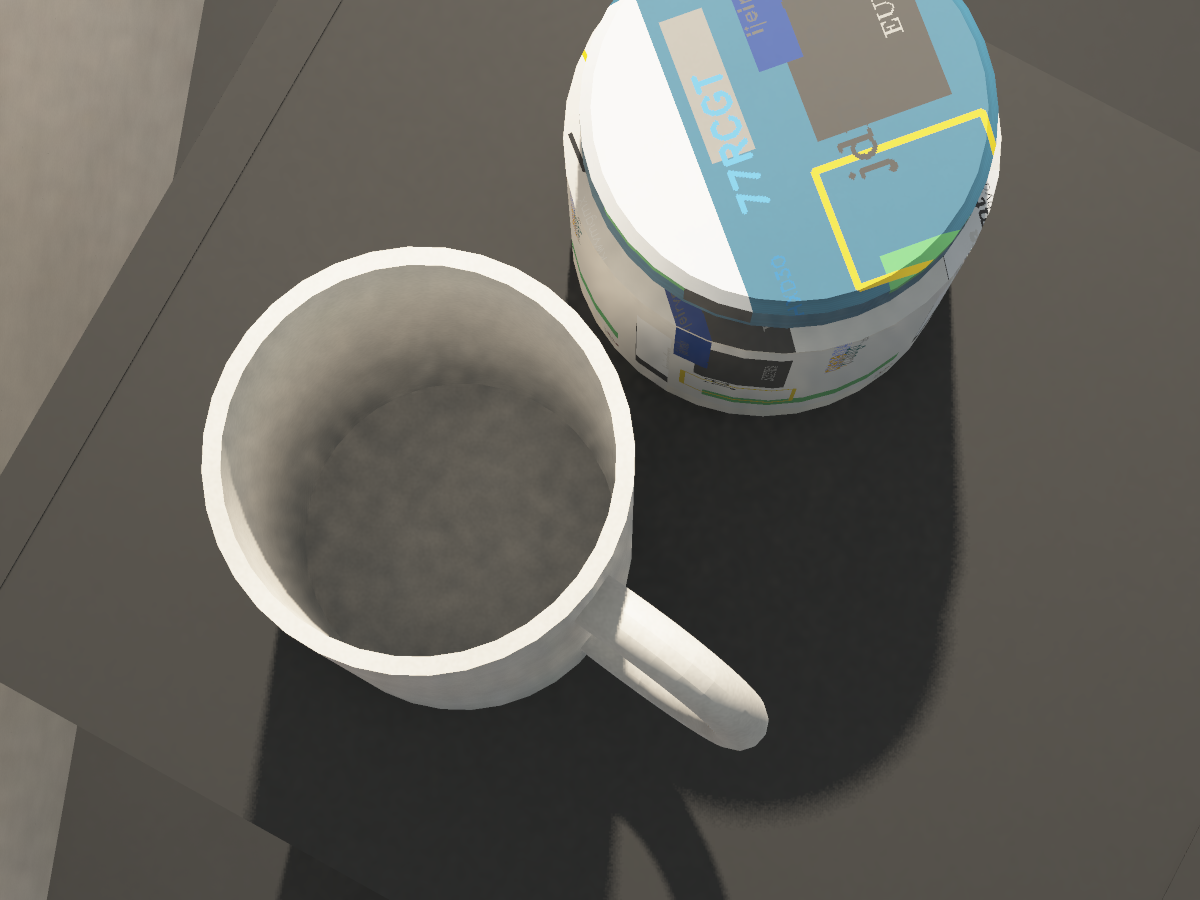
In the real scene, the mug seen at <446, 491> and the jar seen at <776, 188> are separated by 4.6 in, point to point.
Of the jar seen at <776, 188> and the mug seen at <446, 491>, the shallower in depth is the jar.
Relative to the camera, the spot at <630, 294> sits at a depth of 17.8 in.
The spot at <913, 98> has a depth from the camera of 17.1 in.
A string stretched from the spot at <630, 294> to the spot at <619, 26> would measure 1.9 in.
